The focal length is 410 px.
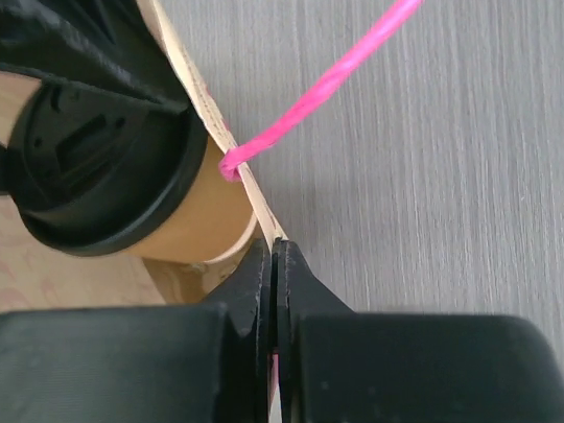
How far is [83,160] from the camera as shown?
0.150m

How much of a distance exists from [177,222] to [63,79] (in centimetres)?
7.5

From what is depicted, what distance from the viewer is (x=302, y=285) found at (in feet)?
0.326

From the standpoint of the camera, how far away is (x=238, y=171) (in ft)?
0.428

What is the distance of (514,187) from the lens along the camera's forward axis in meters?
0.391

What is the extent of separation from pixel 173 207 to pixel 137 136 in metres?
0.028

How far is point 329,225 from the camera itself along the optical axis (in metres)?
0.390

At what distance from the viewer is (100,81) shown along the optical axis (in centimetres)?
10.9

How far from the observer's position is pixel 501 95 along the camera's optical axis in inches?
15.44

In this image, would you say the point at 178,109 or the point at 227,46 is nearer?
the point at 178,109

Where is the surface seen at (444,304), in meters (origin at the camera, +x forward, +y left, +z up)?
(0.390, -0.155, -0.089)

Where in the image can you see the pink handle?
(346, 67)

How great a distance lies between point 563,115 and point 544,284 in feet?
0.545

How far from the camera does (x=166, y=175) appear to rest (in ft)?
0.484

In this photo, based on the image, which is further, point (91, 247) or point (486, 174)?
point (486, 174)

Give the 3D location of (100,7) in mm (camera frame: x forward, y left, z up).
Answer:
(110, 50, 56)

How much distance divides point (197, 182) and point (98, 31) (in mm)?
64
